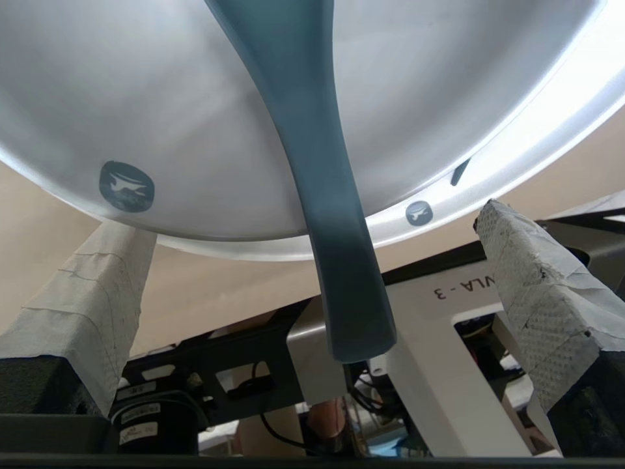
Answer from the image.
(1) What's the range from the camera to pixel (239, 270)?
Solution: 24.5 cm
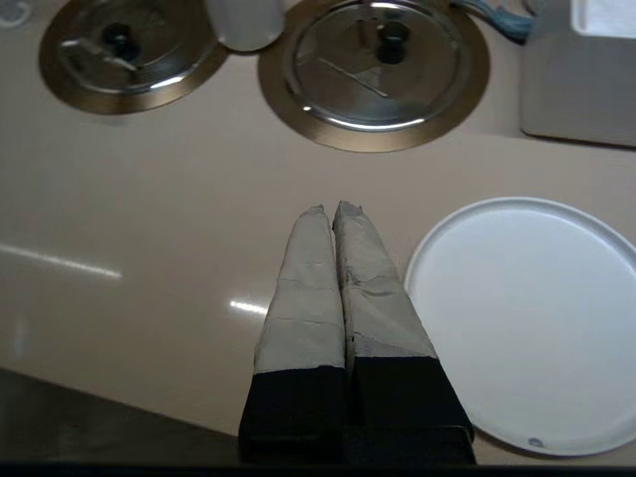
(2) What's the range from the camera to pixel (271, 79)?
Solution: 61.2 cm
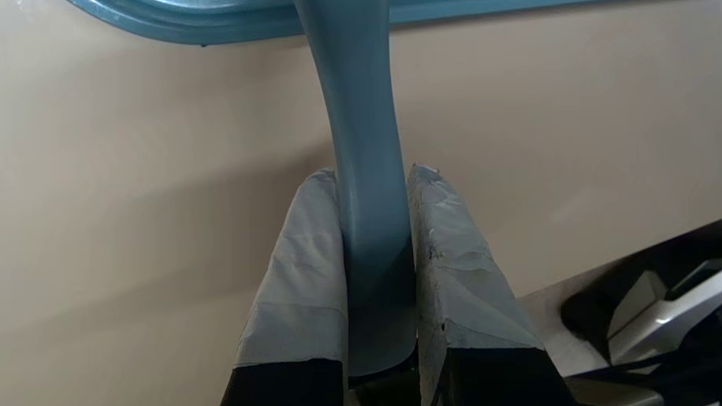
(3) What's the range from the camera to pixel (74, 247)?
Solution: 25.5 cm
